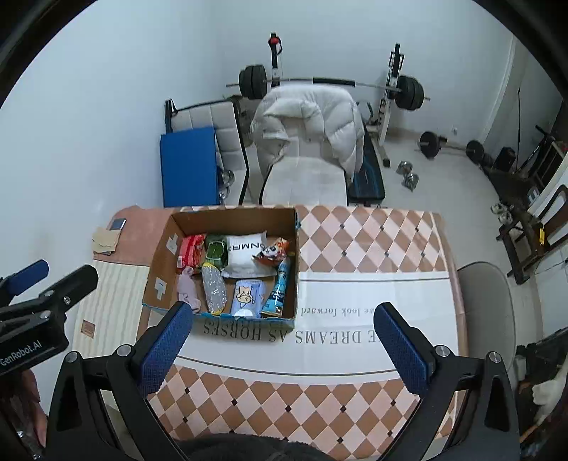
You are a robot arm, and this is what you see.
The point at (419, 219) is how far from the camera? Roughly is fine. I'd say 23 inches.
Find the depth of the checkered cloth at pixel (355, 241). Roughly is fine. Its depth is about 22 inches.
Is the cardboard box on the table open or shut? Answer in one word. Open
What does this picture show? Black robot arms with blue parts reach over a table with a diamond-patterned cloth and an open cardboard box of assorted items, with a barbell on a rack in the background.
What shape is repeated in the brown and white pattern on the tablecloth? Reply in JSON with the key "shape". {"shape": "diamond"}
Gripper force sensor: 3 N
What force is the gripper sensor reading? The gripper force sensor reads 3 N.
